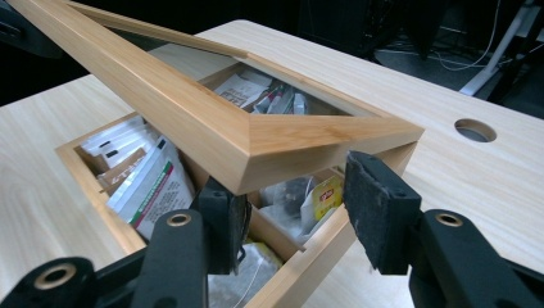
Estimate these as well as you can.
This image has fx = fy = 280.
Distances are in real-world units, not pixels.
The point at x=436, y=107 and the point at x=279, y=263 sit about 13.8 inches from each other.
Of the point at x=69, y=134 and the point at x=415, y=231, the more distant from the viewpoint is the point at x=69, y=134.
The camera sees the point at x=436, y=107 at a depth of 16.2 inches.
The point at x=336, y=235 appears at a camera distance of 7.2 inches.
The distance between the camera and the point at x=279, y=263 comes out to 7.9 inches.
Between the point at x=391, y=262 and the point at x=298, y=104, the one that lies farther from the camera is the point at x=298, y=104.
